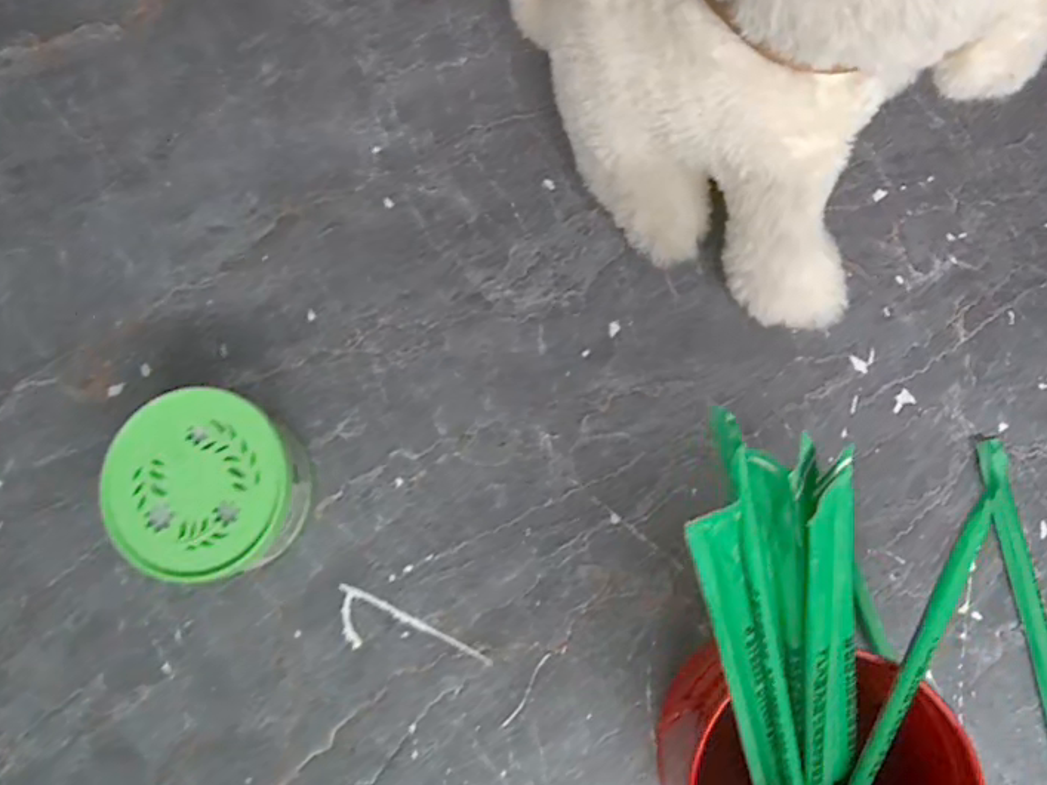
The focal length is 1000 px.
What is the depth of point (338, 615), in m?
0.412
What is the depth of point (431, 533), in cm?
42.0
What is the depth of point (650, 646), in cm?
41.7
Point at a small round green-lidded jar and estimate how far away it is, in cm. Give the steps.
Location: (203, 470)
Opposite edges: (129, 418), (270, 560)
Size in the image = √((270 − 129)² + (560 − 418)²) = 200 px
Real size ≈ 7.3 cm
Depth = focal length × real size / size in the image = 1000 × 7.3 / 200 = 36.5 cm
